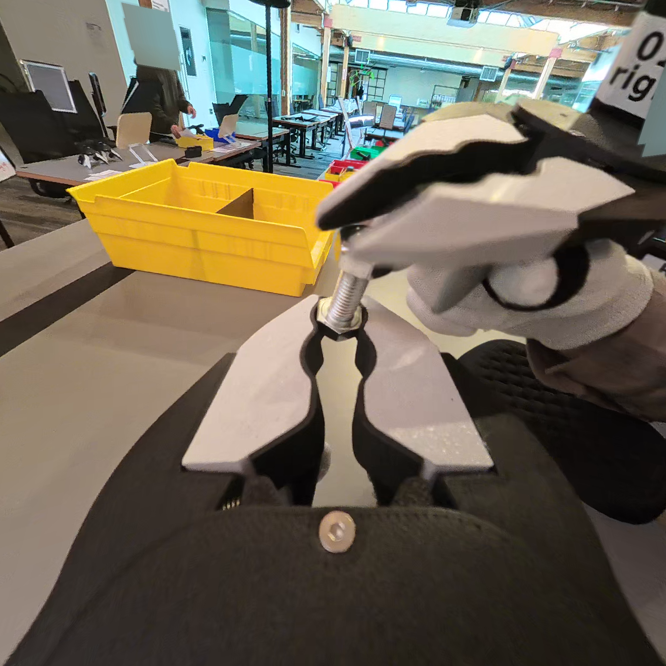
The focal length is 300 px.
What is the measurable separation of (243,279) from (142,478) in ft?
1.174

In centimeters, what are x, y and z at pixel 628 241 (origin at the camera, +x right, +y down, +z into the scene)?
(9.4, -2.9, 9.2)

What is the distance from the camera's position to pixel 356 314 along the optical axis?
4.33 inches

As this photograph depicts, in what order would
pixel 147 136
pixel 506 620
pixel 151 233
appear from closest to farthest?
pixel 506 620 → pixel 151 233 → pixel 147 136

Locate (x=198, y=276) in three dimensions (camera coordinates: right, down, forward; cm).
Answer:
(-18.1, -7.8, 40.5)

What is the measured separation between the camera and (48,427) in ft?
0.775

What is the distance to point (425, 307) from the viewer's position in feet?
0.517

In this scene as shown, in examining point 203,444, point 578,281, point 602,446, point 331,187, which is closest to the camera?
point 203,444

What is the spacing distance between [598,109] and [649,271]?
0.326ft

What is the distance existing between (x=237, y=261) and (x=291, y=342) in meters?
0.312

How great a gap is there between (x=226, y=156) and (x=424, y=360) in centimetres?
349.1

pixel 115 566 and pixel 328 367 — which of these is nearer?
pixel 115 566

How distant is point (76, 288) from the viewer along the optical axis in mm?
371

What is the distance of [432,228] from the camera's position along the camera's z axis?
7.3cm

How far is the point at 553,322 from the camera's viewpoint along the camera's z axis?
0.531 feet

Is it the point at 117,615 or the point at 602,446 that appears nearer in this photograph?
the point at 117,615

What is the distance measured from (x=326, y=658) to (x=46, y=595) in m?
0.221

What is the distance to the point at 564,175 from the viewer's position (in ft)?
0.305

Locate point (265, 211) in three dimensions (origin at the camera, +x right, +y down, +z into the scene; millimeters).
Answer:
(-118, -217, 524)

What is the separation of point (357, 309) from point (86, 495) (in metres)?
0.226

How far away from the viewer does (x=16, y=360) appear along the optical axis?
281 millimetres

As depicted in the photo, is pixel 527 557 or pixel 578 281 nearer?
pixel 527 557

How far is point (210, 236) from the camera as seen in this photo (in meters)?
0.355
